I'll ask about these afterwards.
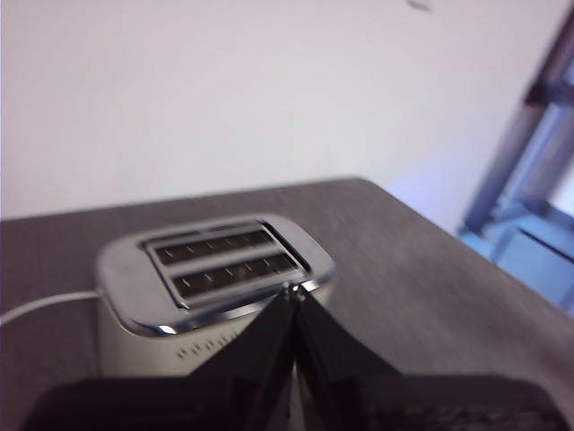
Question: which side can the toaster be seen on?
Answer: left

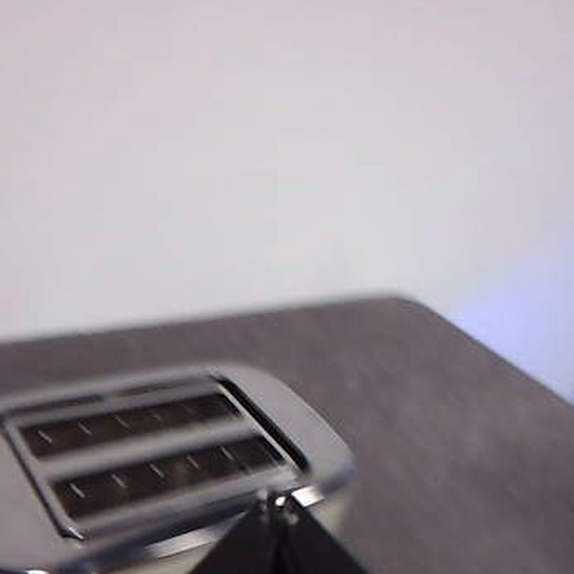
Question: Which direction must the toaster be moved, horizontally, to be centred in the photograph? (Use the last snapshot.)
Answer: right

